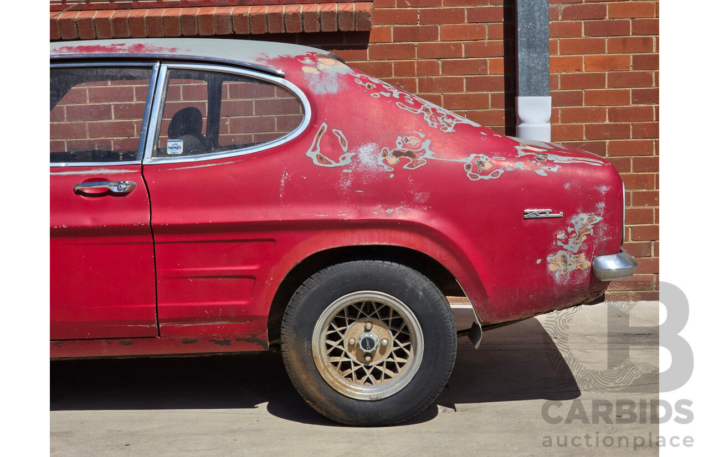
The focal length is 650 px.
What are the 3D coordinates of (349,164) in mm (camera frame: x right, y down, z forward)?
(-22, -303, 3068)

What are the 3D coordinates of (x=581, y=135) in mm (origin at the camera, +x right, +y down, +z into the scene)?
(1877, -768, 5371)

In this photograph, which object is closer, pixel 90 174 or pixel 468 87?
pixel 90 174

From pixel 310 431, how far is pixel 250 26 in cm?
344

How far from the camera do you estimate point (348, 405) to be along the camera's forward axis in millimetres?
3141

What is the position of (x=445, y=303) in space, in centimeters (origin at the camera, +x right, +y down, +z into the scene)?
(43, 36, 311)

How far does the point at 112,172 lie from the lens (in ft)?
10.1

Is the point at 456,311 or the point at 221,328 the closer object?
the point at 221,328

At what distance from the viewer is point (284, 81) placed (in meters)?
3.17

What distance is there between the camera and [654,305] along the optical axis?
5285 millimetres

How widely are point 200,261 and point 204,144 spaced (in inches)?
22.0

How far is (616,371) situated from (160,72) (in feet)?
9.97

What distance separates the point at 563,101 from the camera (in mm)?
5355

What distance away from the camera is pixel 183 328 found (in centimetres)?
312

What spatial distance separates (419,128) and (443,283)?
0.86 meters

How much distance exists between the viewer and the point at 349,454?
2.91m

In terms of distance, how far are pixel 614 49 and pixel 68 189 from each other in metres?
4.32

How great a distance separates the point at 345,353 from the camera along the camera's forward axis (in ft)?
10.4

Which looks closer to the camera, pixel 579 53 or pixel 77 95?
pixel 77 95

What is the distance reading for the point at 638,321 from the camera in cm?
491

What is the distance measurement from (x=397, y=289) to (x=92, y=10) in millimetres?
4010
